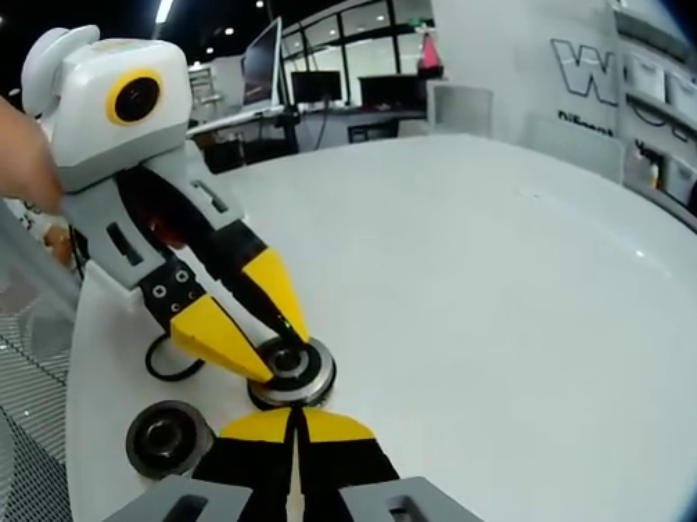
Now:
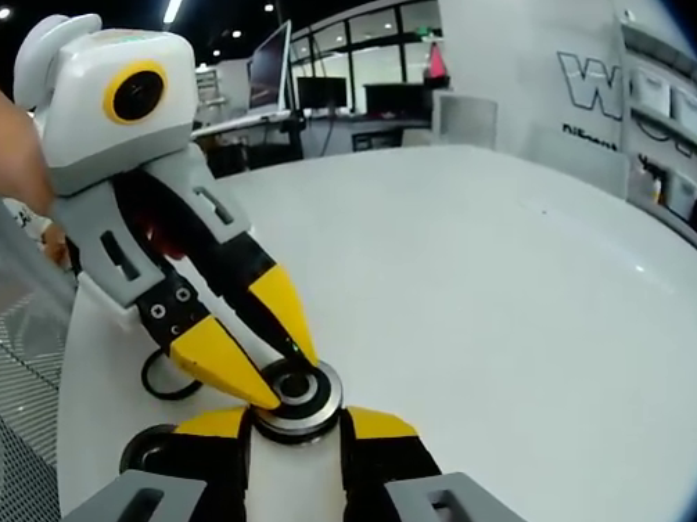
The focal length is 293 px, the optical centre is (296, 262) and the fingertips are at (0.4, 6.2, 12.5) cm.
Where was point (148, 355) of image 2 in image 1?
[153, 340]
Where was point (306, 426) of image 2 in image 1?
[297, 398]
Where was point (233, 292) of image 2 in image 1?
[229, 276]
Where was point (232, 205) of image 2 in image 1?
[226, 195]
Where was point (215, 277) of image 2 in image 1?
[213, 263]
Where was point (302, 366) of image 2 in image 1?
[295, 343]
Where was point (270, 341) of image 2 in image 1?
[265, 319]
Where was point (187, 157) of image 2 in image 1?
[184, 153]
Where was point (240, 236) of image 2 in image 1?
[234, 223]
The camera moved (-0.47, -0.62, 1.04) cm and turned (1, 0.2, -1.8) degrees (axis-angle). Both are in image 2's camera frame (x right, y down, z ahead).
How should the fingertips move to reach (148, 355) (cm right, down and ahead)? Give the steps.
Match in image 1: (153, 340)
Lens distortion: too large to triangulate
Depth by eye: about 16.7 cm
Right of the camera: about -9.6 cm
Down from the camera: about 6.0 cm
Offset = (right, down, depth) - fingertips = (-9.6, 6.0, 16.7) - (0.4, 6.2, 12.5) = (-10.0, -0.2, 4.2) cm
Is that point where the fingertips would close? no
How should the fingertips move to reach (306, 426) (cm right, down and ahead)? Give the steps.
Match in image 1: (297, 398)
Lens distortion: too large to triangulate
Depth by eye: about 10.7 cm
Right of the camera: about 0.4 cm
Down from the camera: about 6.7 cm
Offset = (right, down, depth) - fingertips = (0.4, 6.7, 10.7) - (0.4, 6.2, 12.5) = (0.0, 0.5, -1.8) cm
Is that point where the fingertips would close? yes
